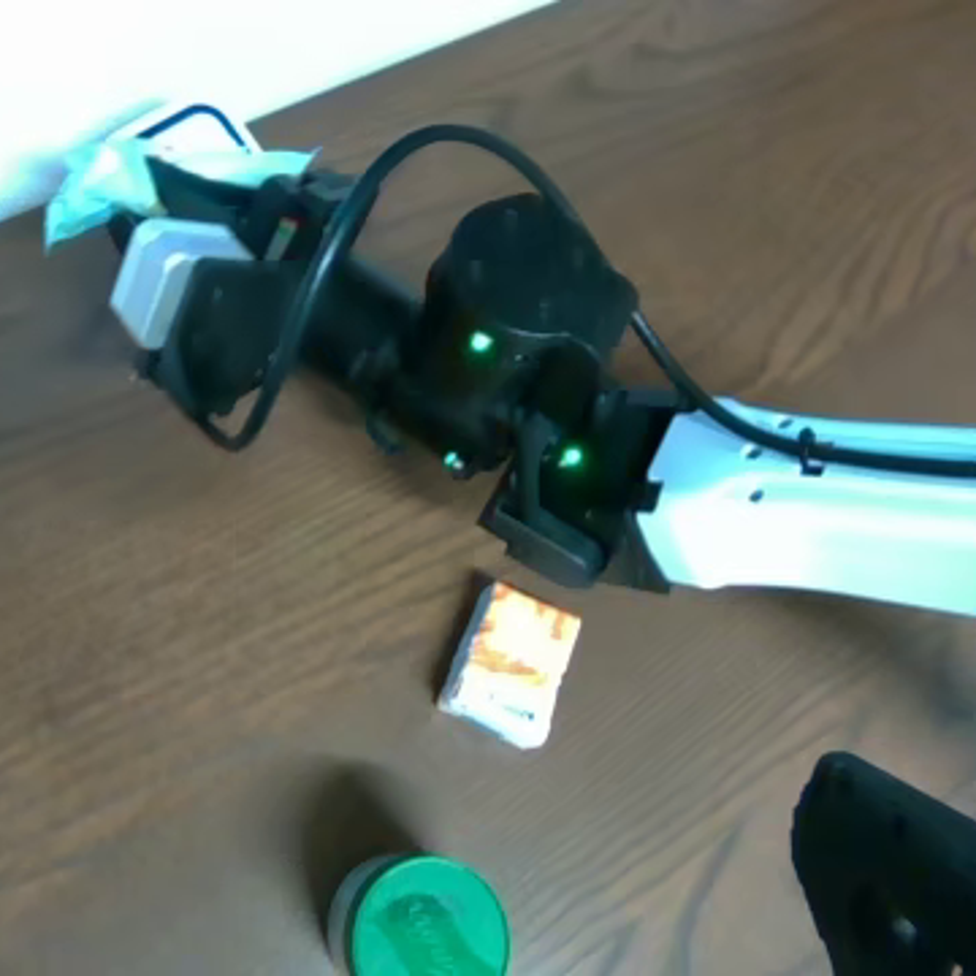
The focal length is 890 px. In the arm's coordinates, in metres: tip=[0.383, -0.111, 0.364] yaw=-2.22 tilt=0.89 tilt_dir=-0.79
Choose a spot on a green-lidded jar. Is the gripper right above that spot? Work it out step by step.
Green-lidded jar: pixel (416, 912)
Going straight down, the gripper lands at: (244, 861)
Error right in the picture ≈ 0.068 m
Error up in the picture ≈ -0.020 m
Picture right, in the arm's axes = (cos(yaw), sin(yaw)) = (cos(-2.22), sin(-2.22)) = (-0.605, -0.797)
Picture up, in the arm's axes = (-sin(yaw), cos(yaw)) = (0.797, -0.605)
Move = error right · picture right + error up · picture up = 0.068 · (-0.605, -0.797) + (-0.020) · (0.797, -0.605) = (-0.057, -0.042) m
New position = tip + move = (0.383, -0.111) + (-0.057, -0.042) = (0.326, -0.153) m
Length of the move = √((-0.057)² + (-0.042)²) = 0.071 m
Lined up (within 0.02 m)? 0.071 ≥ 0.02, so no
